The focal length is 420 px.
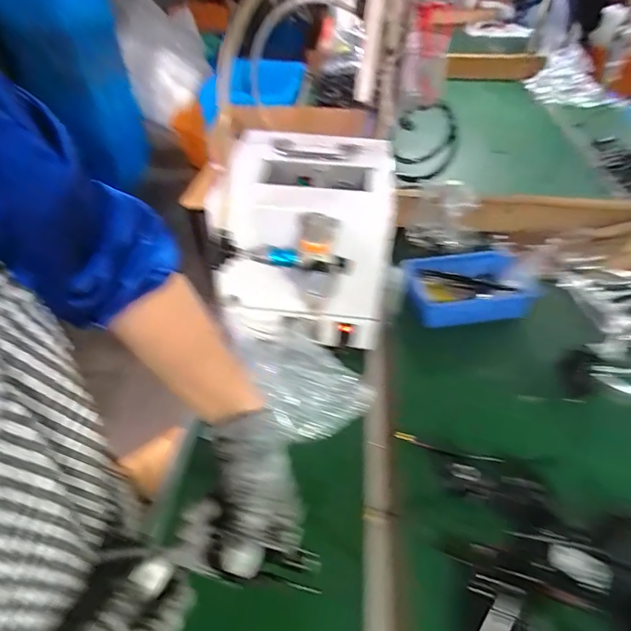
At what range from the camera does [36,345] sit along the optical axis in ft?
0.788

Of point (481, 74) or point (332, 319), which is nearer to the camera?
point (332, 319)

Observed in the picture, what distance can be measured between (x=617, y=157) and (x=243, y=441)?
1.262 meters

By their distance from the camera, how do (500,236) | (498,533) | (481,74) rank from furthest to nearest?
(481,74) > (500,236) > (498,533)

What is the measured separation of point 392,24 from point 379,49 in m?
0.043

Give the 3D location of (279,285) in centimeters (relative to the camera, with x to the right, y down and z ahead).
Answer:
(-5.3, -4.4, 61.5)

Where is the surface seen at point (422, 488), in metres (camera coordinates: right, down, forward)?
(0.134, 0.217, 0.524)

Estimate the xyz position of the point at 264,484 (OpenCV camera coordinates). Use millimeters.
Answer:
(-41, 136, 335)

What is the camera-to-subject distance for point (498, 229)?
0.917 meters

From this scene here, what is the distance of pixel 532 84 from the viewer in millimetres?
1573

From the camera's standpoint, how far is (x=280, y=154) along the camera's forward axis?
1.991 feet

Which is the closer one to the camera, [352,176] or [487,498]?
[487,498]

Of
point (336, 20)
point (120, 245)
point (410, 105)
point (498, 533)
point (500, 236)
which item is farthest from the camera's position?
point (336, 20)

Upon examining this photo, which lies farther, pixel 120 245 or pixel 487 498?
pixel 487 498

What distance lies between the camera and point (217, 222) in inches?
21.06

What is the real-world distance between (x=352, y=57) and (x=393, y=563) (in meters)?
1.782

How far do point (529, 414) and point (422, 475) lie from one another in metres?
0.196

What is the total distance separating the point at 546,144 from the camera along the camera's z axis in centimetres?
126.4

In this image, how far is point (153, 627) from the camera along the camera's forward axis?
299 mm

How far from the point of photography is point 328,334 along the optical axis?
65.0 cm

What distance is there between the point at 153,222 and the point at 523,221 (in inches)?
31.01

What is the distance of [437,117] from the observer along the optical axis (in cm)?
125.9

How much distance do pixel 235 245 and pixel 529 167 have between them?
1.038m
